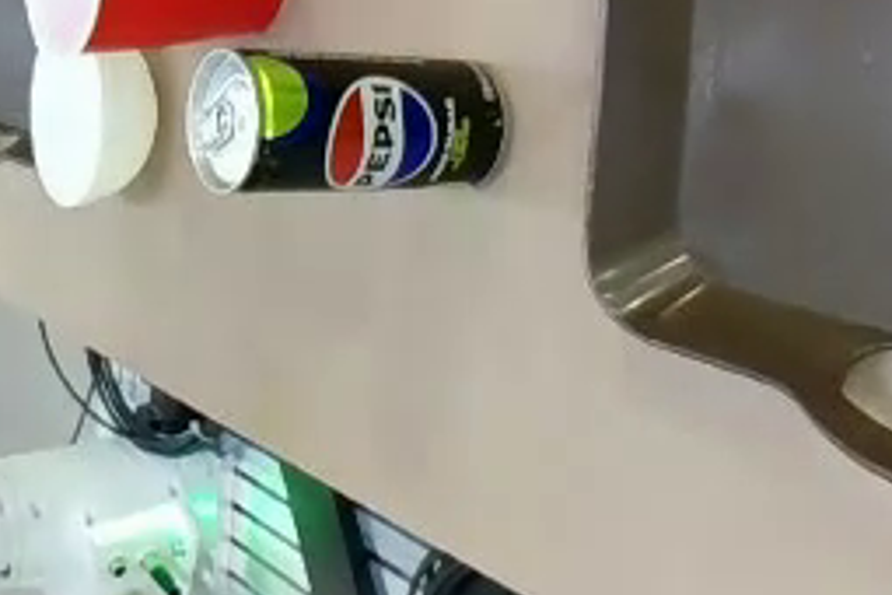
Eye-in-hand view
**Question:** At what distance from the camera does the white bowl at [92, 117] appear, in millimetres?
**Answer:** ~728 millimetres

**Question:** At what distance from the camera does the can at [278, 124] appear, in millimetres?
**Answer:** ~425 millimetres

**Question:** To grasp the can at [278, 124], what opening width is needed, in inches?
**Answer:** ~1.8 inches

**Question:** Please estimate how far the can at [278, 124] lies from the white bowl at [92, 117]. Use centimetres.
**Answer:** ~32.7 centimetres

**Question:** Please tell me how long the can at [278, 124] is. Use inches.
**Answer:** ~4.8 inches

